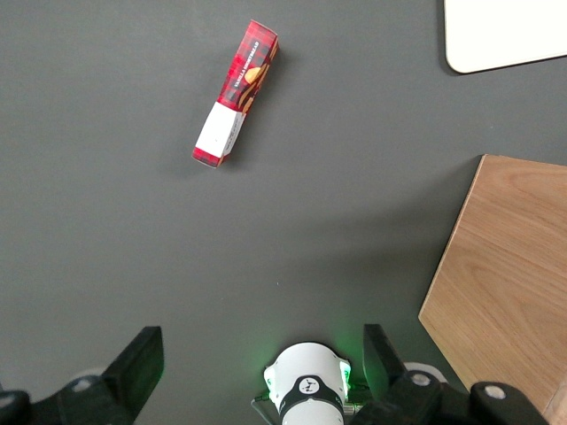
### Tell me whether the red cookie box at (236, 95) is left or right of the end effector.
left

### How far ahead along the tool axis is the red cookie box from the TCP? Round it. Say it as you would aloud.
thirty-six centimetres

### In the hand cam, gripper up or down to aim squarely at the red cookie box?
up

